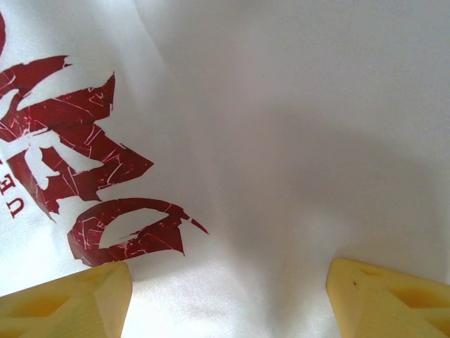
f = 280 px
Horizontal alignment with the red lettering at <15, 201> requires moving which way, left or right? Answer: left
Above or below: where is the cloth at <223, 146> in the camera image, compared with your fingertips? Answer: above
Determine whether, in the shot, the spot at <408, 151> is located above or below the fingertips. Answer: above
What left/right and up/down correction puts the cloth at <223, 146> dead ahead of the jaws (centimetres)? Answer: left by 0.2 centimetres, up by 4.0 centimetres
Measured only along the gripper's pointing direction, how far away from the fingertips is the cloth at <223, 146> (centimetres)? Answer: 1.6 centimetres
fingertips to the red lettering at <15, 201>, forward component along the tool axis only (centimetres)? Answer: 2.4 centimetres
